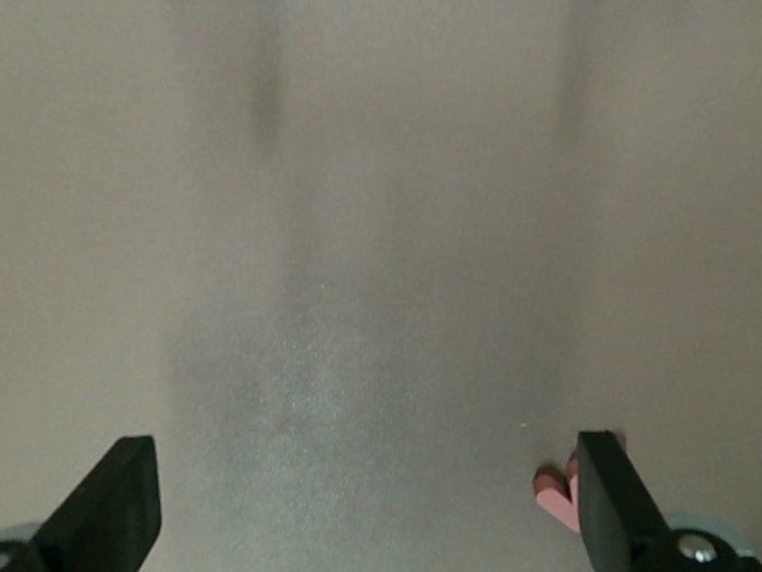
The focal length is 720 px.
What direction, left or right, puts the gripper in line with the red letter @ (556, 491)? right
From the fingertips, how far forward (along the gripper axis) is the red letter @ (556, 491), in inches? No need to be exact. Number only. 3
